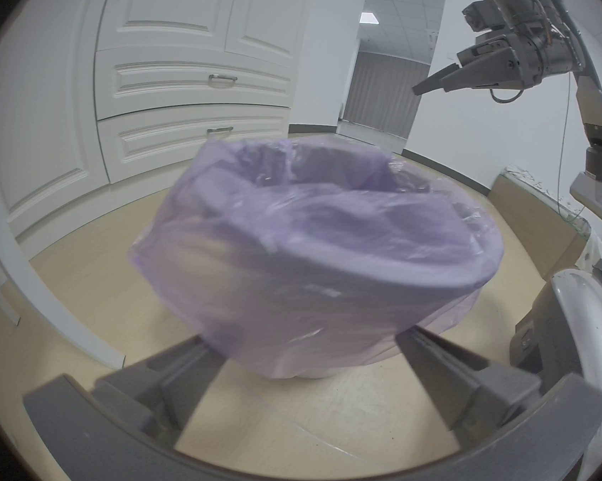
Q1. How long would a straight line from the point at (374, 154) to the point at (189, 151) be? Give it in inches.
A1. Approximately 24 inches

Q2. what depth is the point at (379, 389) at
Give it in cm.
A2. Approximately 21 centimeters

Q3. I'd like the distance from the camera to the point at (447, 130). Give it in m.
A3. Approximately 1.33 meters

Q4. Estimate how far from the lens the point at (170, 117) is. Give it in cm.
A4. Approximately 42 centimeters

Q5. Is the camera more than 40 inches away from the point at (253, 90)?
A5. No

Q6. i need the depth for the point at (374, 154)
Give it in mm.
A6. Approximately 197 millimeters

